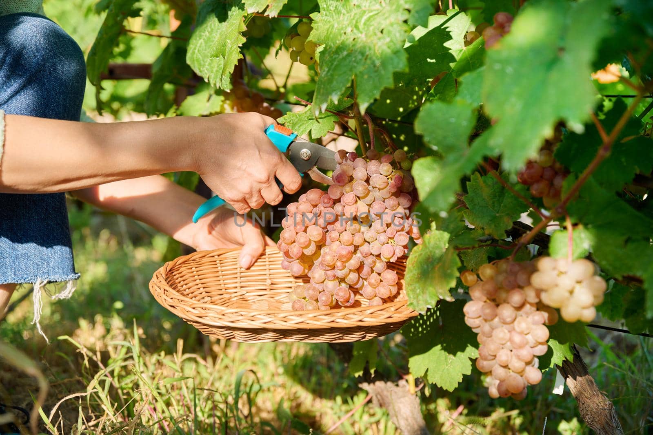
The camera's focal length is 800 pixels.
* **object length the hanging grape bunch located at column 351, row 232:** 23 cm.
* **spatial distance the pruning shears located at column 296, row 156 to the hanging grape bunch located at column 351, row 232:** 12 cm.
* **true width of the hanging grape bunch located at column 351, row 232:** 15 cm.
